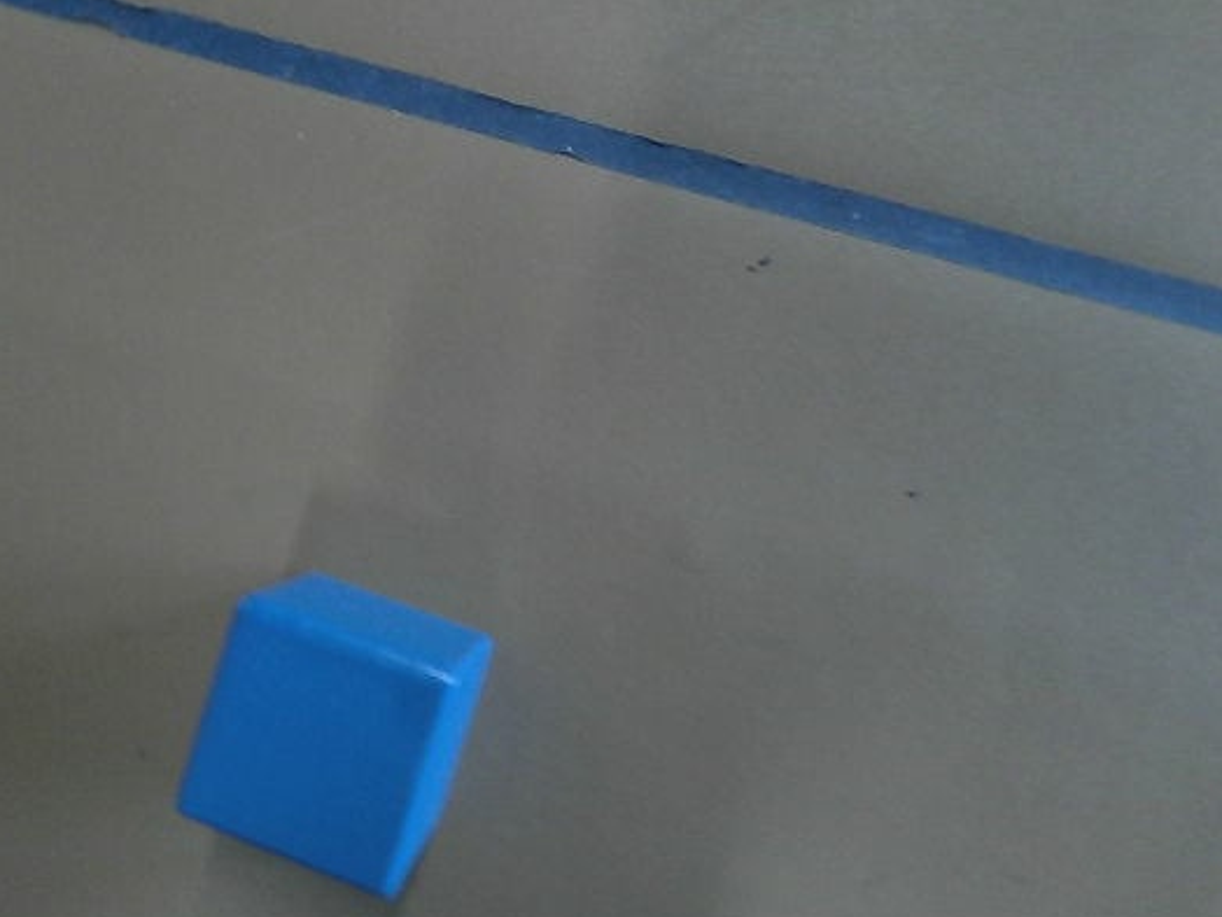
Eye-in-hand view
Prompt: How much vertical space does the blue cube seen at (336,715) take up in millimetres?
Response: 52

